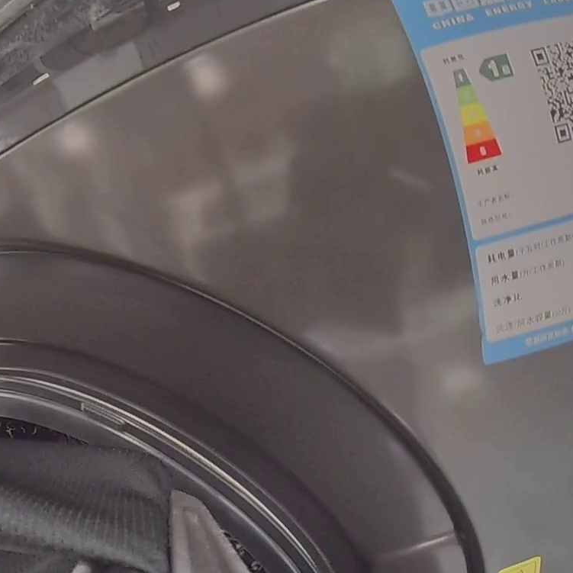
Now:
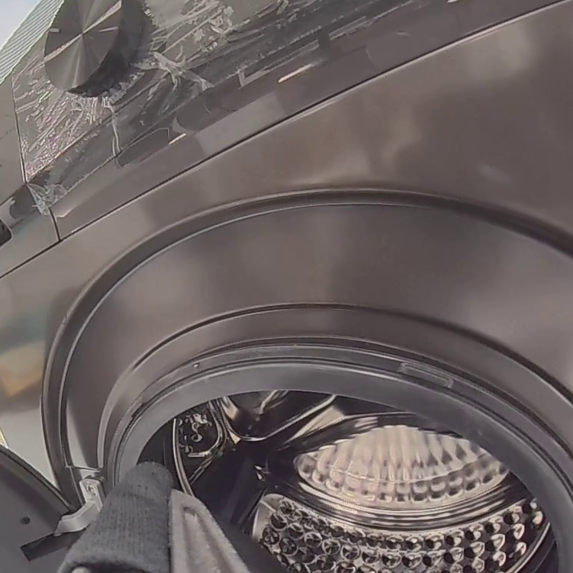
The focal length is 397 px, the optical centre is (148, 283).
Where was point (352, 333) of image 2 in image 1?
[44, 373]
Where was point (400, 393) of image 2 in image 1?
[88, 429]
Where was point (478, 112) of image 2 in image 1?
[114, 171]
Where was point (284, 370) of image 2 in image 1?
[0, 399]
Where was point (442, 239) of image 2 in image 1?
[97, 293]
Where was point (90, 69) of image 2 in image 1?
out of view
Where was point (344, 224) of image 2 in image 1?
[21, 274]
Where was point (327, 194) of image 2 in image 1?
[2, 246]
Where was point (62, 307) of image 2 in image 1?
out of view
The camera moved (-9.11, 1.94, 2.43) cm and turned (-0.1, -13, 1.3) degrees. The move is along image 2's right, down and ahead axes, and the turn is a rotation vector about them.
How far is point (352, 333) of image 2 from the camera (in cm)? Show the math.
Same point in image 1: (44, 373)
Lens distortion: too large to triangulate
Depth by eye ≈ 15.5 cm
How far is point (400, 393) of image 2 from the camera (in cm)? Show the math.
Same point in image 1: (88, 429)
Lens distortion: too large to triangulate
Depth by eye ≈ 14.3 cm
